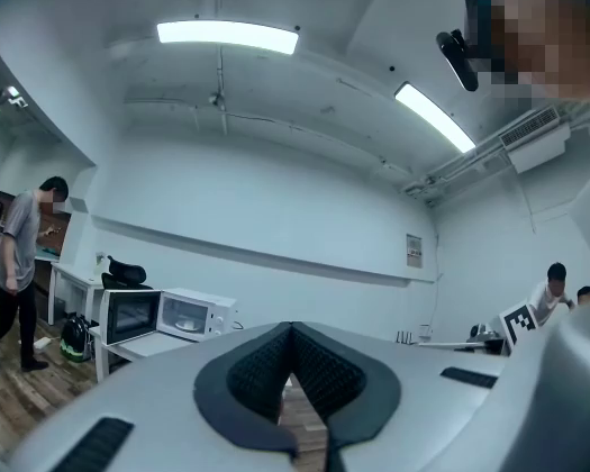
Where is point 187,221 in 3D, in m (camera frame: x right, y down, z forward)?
(-1.247, -0.169, 1.758)

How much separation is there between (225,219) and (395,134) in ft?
8.289

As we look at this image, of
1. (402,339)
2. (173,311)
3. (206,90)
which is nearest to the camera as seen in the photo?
(173,311)

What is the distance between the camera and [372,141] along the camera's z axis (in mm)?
2182

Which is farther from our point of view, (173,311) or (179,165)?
(179,165)

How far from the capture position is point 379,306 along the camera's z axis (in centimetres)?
228.5

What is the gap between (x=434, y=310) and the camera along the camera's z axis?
95.04 inches

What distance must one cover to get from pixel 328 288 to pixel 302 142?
206.4 cm

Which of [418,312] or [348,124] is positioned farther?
[418,312]

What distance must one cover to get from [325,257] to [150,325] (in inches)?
72.37

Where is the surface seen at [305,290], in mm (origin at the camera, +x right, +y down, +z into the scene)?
(130, 690, 2078)

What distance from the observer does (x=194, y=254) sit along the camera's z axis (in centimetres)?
184.0

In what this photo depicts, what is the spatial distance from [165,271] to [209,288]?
0.586 m

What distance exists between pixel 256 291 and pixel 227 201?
1138mm

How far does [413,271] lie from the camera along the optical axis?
2.422 m

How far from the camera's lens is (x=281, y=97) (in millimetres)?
1760

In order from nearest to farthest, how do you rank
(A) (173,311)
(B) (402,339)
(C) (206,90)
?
(A) (173,311) → (C) (206,90) → (B) (402,339)

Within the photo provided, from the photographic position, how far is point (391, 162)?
2.187 metres

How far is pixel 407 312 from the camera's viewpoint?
7.658ft

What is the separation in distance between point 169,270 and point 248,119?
216.6cm

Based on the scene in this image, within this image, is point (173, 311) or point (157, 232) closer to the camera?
point (173, 311)

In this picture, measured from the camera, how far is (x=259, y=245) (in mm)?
1912

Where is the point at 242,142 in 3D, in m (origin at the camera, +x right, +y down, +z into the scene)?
(-0.741, -1.339, 2.176)
